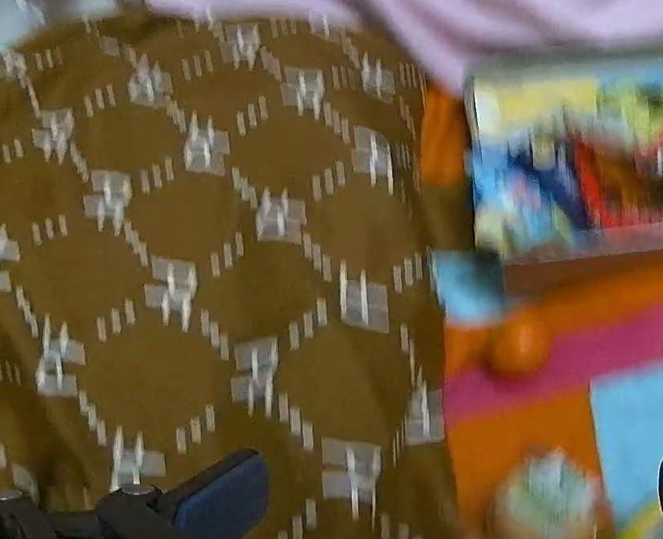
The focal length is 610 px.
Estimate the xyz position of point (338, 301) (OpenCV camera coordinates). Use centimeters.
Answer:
(0.3, 1.6, 30.7)

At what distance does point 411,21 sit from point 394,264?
28.2cm

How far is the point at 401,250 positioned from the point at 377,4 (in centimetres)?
26.6

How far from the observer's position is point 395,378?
11.33 inches

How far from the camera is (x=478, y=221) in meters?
0.328

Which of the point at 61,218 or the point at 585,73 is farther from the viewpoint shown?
the point at 585,73

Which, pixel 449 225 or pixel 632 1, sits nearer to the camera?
pixel 449 225

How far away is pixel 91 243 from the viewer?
1.058 ft

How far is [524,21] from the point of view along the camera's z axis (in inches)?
19.53

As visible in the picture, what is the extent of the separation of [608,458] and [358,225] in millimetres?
184

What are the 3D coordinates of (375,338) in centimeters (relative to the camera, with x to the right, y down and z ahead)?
(2.1, 3.4, 29.5)

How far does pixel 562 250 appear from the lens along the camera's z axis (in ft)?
1.022

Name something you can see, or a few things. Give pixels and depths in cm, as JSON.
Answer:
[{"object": "round pale-green snack packet", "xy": [546, 507], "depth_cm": 23.5}, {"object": "multicoloured patchwork blanket", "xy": [644, 399], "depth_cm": 27.3}, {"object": "small orange ball", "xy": [518, 346], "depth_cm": 29.1}]

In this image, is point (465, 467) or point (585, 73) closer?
point (465, 467)

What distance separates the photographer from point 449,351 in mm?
337

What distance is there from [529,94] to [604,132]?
4.23 inches

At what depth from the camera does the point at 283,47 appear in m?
0.417

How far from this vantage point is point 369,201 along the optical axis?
350mm
